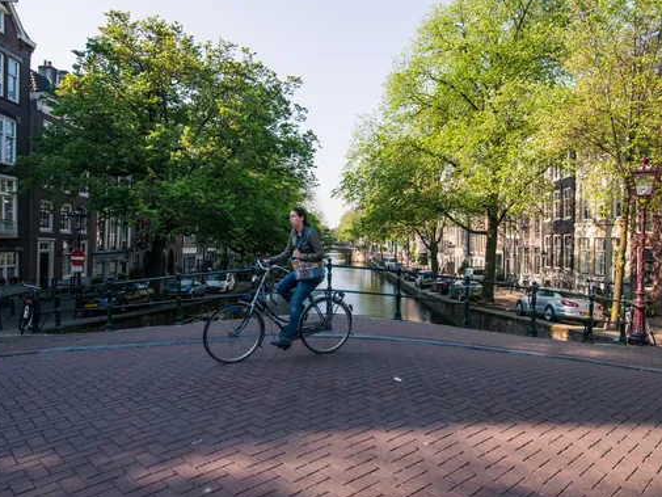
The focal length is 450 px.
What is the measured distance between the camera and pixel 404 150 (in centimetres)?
2421

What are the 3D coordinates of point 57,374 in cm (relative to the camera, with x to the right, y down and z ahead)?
(-312, 144, 515)

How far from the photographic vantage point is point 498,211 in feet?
78.0

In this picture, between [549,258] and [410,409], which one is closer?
[410,409]

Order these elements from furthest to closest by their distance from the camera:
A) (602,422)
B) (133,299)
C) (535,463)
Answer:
(133,299), (602,422), (535,463)

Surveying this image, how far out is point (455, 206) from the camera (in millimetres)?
23363

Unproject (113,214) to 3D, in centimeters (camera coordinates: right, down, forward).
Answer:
(-998, -156, 2074)

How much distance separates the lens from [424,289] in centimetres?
3963

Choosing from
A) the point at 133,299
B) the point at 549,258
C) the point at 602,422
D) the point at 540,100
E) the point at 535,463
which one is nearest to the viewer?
the point at 535,463

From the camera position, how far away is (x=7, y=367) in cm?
561

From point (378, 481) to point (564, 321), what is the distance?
19.2 metres

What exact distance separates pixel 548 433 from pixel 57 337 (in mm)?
8898

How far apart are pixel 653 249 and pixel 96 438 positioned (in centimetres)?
2724

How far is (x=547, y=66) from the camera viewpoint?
2219 cm

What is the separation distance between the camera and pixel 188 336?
771cm

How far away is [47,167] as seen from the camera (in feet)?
62.8

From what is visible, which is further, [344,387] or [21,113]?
[21,113]

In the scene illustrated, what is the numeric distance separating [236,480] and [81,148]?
20042 mm

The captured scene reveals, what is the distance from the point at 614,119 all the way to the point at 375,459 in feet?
54.2

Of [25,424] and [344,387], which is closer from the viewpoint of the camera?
[25,424]

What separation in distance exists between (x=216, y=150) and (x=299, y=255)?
47.6 feet

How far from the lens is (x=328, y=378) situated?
4.95 m

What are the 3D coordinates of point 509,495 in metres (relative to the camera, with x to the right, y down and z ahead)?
(1.08, 1.49, 2.72)
